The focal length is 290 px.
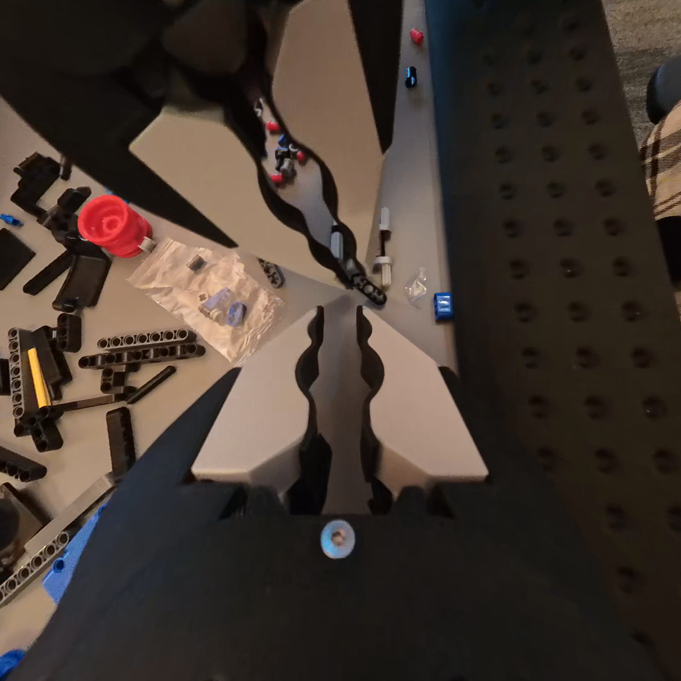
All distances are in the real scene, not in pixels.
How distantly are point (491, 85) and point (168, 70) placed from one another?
17.2 cm

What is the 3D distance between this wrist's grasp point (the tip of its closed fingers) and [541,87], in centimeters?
16.6

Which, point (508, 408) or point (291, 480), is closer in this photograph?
point (291, 480)

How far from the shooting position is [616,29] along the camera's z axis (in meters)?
1.027

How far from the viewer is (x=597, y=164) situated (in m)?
0.146

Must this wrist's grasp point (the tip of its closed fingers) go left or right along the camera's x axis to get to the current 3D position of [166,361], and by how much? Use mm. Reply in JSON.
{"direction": "left", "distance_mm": 103}

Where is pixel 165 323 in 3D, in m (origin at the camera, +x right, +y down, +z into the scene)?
(-0.106, -0.010, 0.173)

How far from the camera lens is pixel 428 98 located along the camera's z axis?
18.7 cm

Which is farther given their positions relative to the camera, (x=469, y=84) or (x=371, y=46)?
(x=469, y=84)

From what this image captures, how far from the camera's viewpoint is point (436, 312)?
154 millimetres

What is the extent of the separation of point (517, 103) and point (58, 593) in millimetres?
348

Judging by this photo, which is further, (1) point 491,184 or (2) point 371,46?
(1) point 491,184

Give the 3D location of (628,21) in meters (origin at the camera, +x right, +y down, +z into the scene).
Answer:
(1.037, -1.147, 1.029)

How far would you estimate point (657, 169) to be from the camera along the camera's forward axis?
16.0 cm

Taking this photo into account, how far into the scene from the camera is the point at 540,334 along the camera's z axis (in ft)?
0.434

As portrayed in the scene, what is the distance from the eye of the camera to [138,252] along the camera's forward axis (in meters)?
0.183

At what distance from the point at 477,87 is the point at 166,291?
0.215 m

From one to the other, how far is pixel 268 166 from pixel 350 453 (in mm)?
186

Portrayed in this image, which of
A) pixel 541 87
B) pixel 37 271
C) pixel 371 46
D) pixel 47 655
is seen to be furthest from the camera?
pixel 37 271

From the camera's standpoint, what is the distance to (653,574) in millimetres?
111

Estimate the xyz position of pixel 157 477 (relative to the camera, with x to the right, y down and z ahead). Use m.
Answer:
(-0.040, 0.030, 0.062)

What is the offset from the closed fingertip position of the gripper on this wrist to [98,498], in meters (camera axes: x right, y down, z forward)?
(-0.129, 0.100, 0.001)

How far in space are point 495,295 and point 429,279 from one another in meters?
0.037

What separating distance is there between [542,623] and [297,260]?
0.118 m

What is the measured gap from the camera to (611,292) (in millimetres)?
133

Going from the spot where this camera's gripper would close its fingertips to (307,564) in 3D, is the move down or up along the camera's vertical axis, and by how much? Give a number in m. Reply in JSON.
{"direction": "down", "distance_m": 0.052}

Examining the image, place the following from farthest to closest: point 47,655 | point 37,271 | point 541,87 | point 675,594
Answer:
1. point 37,271
2. point 541,87
3. point 675,594
4. point 47,655
